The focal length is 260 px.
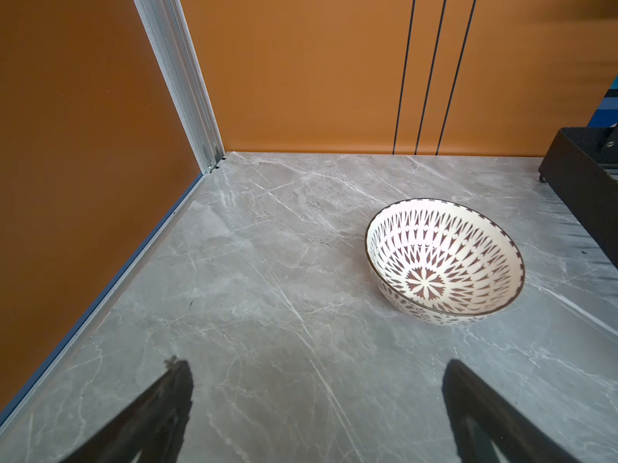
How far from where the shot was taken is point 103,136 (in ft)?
1.037

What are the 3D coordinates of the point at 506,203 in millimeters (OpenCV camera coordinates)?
(247, -33, 313)

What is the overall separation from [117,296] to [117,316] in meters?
0.025

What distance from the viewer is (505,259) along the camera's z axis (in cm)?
19.6

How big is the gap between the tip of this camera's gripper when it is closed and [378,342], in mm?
134

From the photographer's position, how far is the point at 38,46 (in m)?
0.250

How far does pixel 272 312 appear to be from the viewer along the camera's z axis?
0.240 metres

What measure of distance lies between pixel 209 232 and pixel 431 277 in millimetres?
254

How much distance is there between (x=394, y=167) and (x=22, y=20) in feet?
1.384

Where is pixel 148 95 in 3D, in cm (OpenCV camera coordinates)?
(-22.7, -18.1, 37.6)

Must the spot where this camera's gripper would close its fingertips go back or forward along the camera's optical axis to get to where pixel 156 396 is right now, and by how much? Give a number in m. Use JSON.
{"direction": "back", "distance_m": 0.020}

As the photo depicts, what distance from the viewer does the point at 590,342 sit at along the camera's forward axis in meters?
0.195

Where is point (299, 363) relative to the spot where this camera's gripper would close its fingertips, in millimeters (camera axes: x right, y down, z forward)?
(-10, 48, 112)

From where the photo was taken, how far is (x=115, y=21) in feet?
1.055

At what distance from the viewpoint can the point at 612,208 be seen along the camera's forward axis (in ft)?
0.716

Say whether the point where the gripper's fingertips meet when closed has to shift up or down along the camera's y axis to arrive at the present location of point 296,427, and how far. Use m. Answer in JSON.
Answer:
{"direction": "down", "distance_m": 0.075}

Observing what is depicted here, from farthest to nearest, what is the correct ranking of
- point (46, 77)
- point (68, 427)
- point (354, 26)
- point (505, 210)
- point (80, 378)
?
point (354, 26) → point (505, 210) → point (46, 77) → point (80, 378) → point (68, 427)

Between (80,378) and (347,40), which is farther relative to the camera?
(347,40)

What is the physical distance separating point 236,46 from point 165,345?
390 millimetres

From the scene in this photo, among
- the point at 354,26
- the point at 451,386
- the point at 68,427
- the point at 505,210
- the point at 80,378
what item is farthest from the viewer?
the point at 354,26

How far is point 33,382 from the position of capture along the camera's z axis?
0.847 feet

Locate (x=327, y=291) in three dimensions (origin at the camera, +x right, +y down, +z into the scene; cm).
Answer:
(1.8, 5.4, 25.0)

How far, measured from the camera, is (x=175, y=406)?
8.3 centimetres

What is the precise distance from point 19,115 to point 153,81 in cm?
18.2

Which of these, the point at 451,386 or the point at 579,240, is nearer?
the point at 451,386

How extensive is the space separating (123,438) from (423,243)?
0.246 meters

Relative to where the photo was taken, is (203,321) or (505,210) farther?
(505,210)
